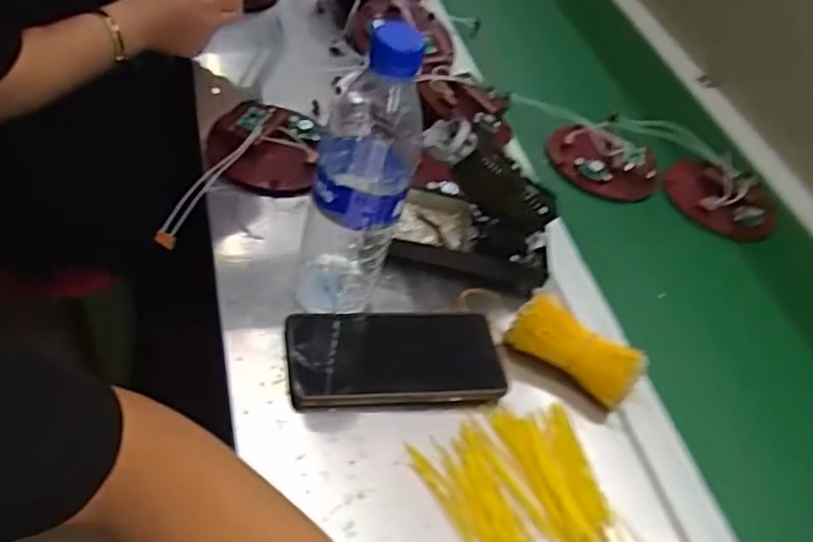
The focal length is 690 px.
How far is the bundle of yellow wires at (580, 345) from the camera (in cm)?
52.7
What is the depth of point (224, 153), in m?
0.605
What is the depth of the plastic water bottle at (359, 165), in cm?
47.8
